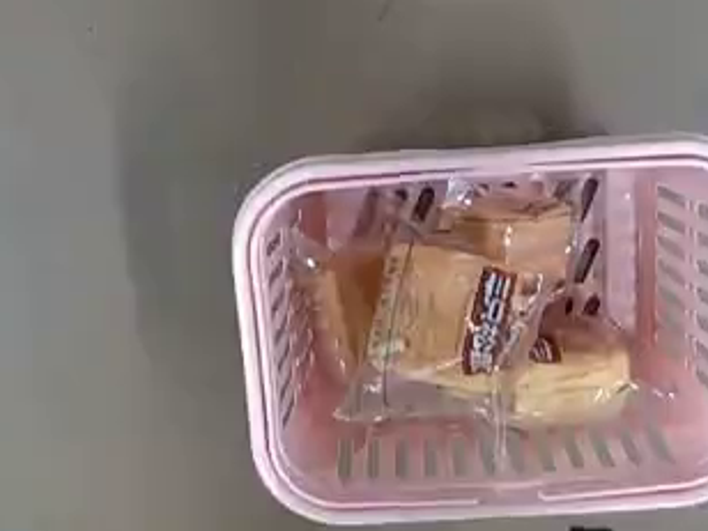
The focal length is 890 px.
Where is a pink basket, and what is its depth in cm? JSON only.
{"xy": [676, 214], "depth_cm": 53.0}
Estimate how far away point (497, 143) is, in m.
0.59
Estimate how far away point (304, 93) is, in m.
0.59
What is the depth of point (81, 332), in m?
0.63
